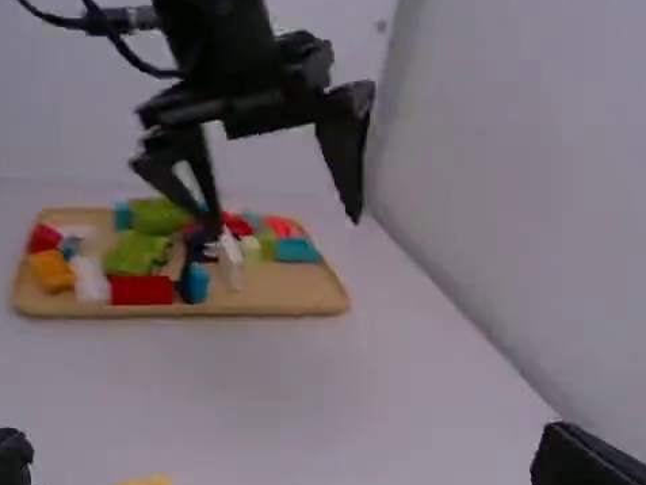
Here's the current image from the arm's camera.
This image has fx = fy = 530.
**Is it the case that the surface at (499, 342) lies farther from the camera than the surface at (371, 195)?
[A] No [B] Yes**
[A] No

**At what distance from the camera does the surface at (301, 110) appear?
[A] 26.9 cm [B] 54.7 cm [C] 224.9 cm [D] 110.9 cm**
[A] 26.9 cm

**Determine whether the surface at (383, 117) or the surface at (393, 435) is closer to the camera.
[A] the surface at (383, 117) [B] the surface at (393, 435)**
[B] the surface at (393, 435)

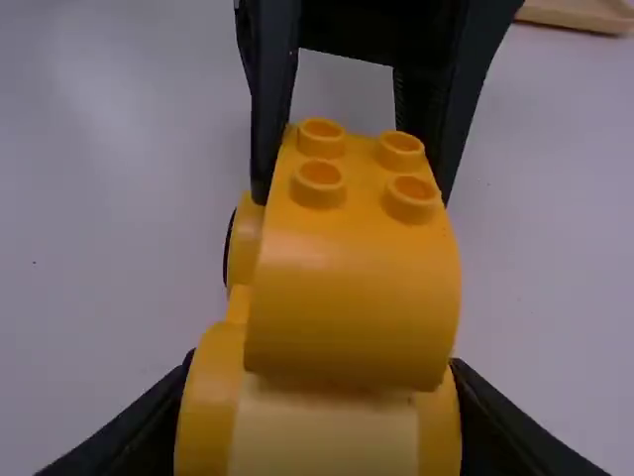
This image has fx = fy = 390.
**Is it the case that the surface at (314, 435) lies farther from the camera than the surface at (355, 95)?
[A] No [B] Yes**
[A] No

**At what distance from the camera does the curved studded block @ (357, 269) appear?
[A] 9.8 cm [B] 16.7 cm [C] 5.8 cm [D] 28.5 cm**
[C] 5.8 cm

**Determine whether the surface at (202, 111) or the surface at (509, 428) is closer to the camera.
[A] the surface at (202, 111) [B] the surface at (509, 428)**
[B] the surface at (509, 428)

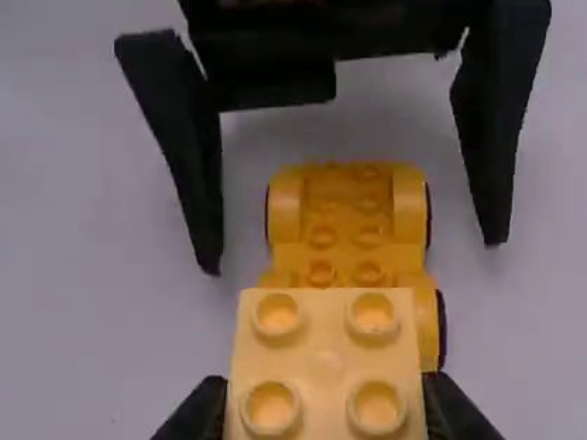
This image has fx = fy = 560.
**Is it the case that the surface at (311, 439) lies farther from the camera than the surface at (500, 367)?
[A] Yes [B] No**
[B] No

**At what distance from the camera does the surface at (387, 193) appear?
[A] 10.8 cm [B] 20.1 cm**
[B] 20.1 cm

**Determine whether the surface at (3, 268) or the surface at (265, 27) is closer to the camera.
[A] the surface at (3, 268) [B] the surface at (265, 27)**
[B] the surface at (265, 27)

